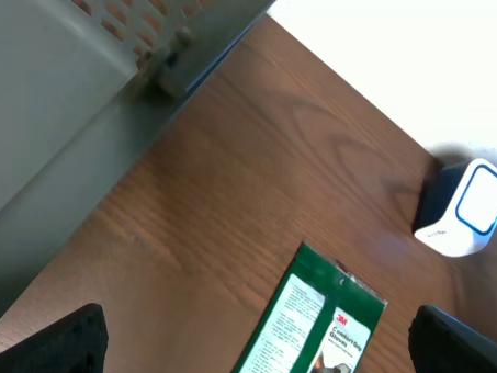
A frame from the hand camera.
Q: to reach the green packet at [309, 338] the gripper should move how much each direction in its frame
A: 0.056 meters to the right, 0.248 meters down and 0.221 meters forward from the fingertips.
